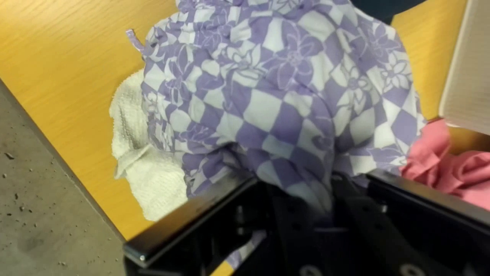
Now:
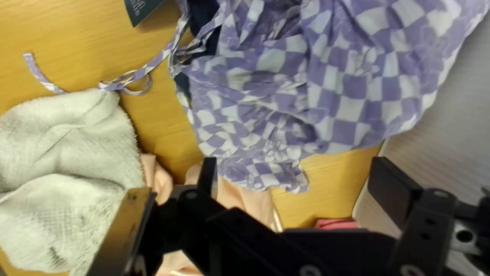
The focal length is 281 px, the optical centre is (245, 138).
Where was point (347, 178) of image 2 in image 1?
[428, 78]
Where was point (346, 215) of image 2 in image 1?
[433, 116]
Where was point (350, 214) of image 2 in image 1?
[437, 114]
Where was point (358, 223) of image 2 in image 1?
[446, 120]
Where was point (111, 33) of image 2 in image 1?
out of view
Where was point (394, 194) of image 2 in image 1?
on the gripper
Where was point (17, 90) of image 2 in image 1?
[123, 66]
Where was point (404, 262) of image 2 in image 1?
on the gripper
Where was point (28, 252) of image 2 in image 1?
[170, 196]
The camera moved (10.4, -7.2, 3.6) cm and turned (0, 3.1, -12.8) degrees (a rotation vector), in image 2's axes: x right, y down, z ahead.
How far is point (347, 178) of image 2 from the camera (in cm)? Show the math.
In image 1: (428, 78)
Lens distortion: small
Corrected for the turn = (428, 78) rotated by (0, -3.1, 12.8) degrees = (415, 119)
Parallax in x = 415 − 347 = 68 px
Pixels from centre = 415 − 245 = 170 px
Depth = (focal length × move right − pixels from centre × move ahead) / parallax = (281 × 10.4 − 170 × 3.6) / 68 = (2922.4 − 612) / 68 = 2310.4 / 68 = 34.0 cm
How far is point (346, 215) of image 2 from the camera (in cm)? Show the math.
In image 1: (433, 116)
Lens distortion: small
Corrected for the turn = (433, 116) rotated by (0, -3.1, 12.8) degrees = (412, 156)
Parallax in x = 412 − 346 = 66 px
Pixels from centre = 412 − 245 = 167 px
Depth = (focal length × move right − pixels from centre × move ahead) / parallax = (281 × 10.4 − 167 × 3.6) / 66 = (2922.4 − 601.2) / 66 = 2321.2 / 66 = 35.2 cm
